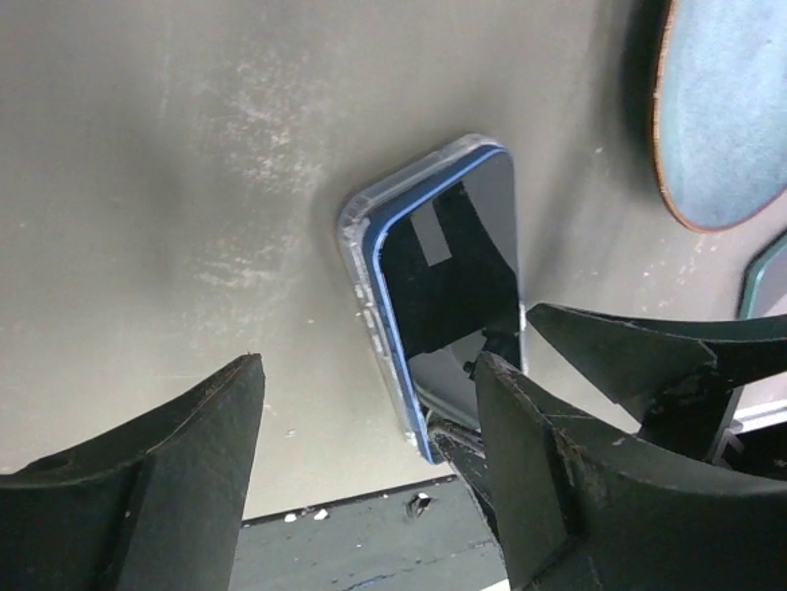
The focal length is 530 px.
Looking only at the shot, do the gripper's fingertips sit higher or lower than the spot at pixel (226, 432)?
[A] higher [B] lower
A

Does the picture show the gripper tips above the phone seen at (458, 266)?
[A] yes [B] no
B

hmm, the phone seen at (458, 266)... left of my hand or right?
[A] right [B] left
A

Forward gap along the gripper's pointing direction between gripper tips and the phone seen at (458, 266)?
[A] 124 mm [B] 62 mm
B

